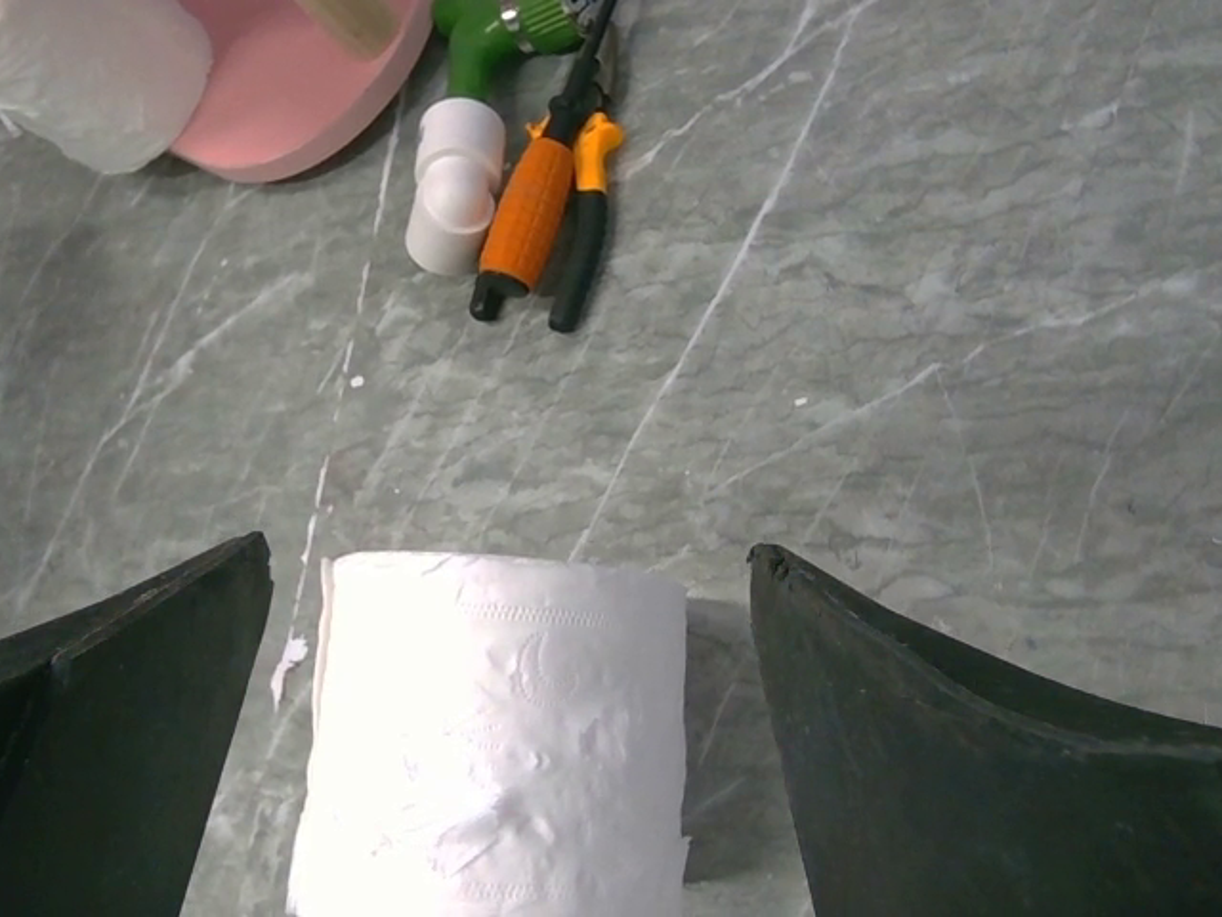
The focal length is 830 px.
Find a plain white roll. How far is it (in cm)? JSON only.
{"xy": [499, 759], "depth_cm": 20.6}
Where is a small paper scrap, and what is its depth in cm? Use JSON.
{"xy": [296, 648], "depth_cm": 36.9}
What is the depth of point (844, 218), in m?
0.31
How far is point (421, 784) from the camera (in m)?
0.21
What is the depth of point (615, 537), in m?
0.32
